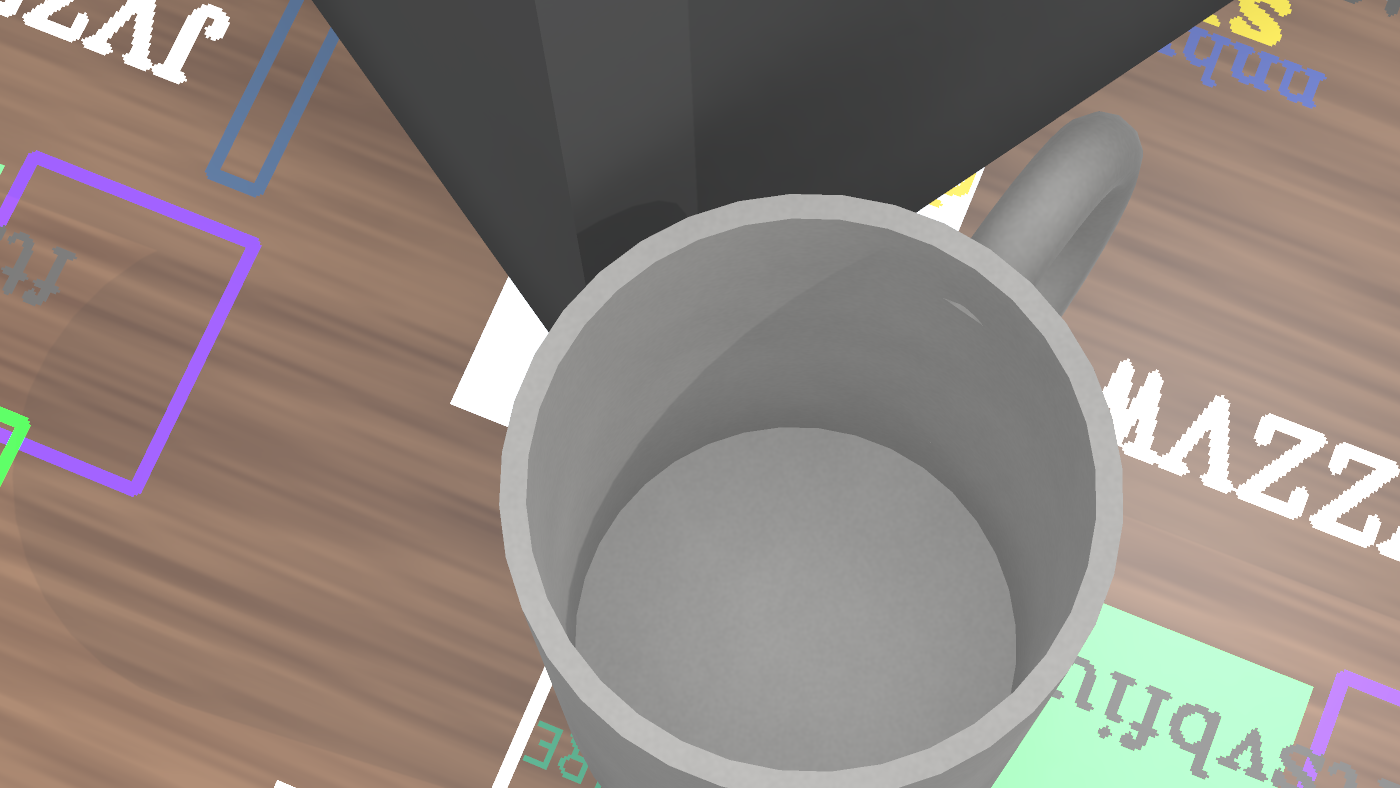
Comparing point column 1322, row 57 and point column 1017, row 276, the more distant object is point column 1322, row 57.
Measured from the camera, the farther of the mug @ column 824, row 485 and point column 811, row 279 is the mug @ column 824, row 485.
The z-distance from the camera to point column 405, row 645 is 0.39 m.
